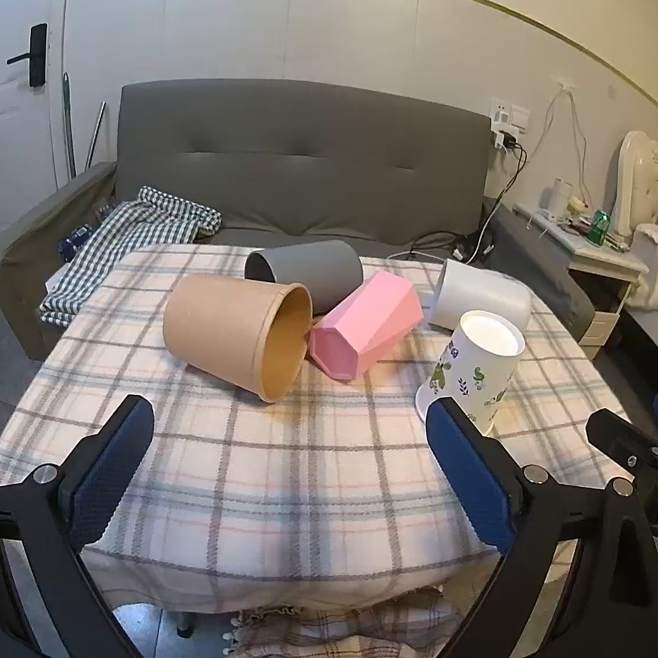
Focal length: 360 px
1. If the white cup located at (474, 368) is handed over to where the brown paper cup located at (242, 331) sits, which way does it travel in the image, right or left?
left
2. If someone pokes the right side of the brown paper cup located at (242, 331) from the camera's perspective, does it slide farther or closer with respect to the white cup located at (474, 368)?
farther
